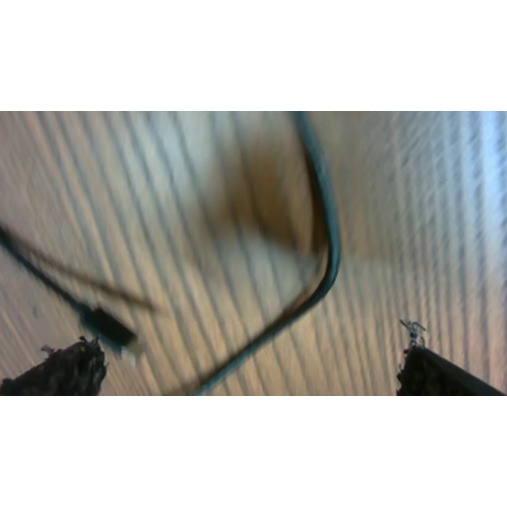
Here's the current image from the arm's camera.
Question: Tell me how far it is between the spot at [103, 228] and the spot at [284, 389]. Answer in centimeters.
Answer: roughly 11.2 centimetres

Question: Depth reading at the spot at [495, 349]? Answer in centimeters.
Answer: roughly 14.5 centimetres

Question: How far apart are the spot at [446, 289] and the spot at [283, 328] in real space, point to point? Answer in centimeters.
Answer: roughly 6.8 centimetres

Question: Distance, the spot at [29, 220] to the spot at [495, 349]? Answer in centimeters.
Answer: roughly 20.4 centimetres

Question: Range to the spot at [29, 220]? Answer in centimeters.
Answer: roughly 14.6 centimetres

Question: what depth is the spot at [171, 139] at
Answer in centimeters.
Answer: roughly 12.3 centimetres

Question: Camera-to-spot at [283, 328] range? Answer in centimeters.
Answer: roughly 15.4 centimetres

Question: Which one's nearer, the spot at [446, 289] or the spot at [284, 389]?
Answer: the spot at [446, 289]

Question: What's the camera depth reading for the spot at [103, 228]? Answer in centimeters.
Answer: roughly 14.3 centimetres

